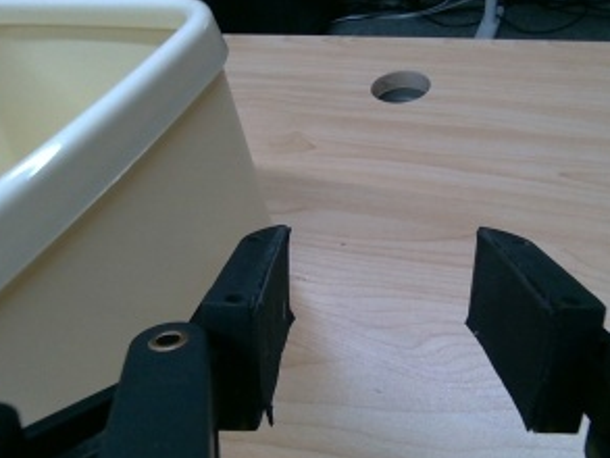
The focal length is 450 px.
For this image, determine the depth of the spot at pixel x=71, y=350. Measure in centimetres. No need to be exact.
12

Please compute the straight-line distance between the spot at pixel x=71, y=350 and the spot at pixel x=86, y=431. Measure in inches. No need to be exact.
3

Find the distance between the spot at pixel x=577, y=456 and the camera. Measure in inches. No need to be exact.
7

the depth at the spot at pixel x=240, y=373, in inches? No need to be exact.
3

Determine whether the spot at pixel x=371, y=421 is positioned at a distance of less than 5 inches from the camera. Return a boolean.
False

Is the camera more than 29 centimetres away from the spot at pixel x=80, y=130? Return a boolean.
False

